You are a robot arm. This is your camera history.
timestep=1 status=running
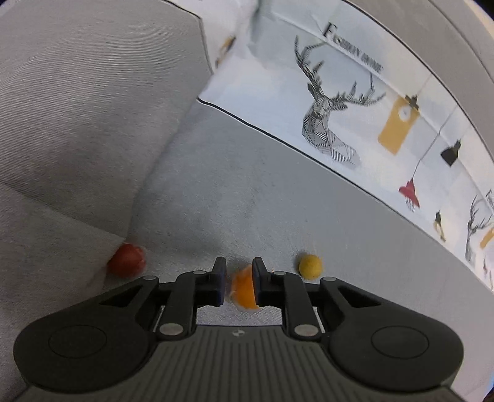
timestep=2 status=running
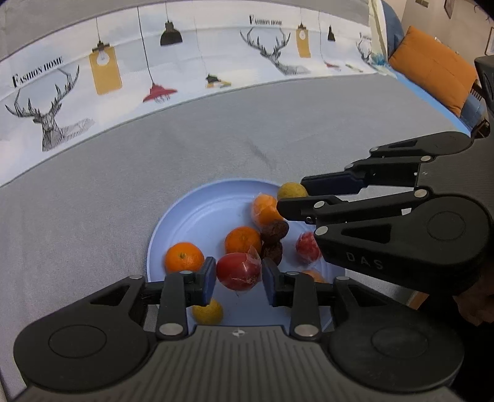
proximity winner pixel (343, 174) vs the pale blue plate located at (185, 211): pixel (343, 174)
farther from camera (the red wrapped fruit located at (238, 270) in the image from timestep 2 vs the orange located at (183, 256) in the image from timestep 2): orange
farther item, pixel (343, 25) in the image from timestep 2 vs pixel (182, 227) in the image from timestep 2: pixel (343, 25) in the image from timestep 2
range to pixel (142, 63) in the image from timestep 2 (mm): 419
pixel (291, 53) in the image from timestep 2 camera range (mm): 628
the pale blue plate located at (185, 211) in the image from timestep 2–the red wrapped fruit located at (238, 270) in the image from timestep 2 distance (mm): 131
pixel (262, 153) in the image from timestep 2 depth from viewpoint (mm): 348
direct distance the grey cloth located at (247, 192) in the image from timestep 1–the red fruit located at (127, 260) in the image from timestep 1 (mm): 153
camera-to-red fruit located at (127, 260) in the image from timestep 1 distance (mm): 176
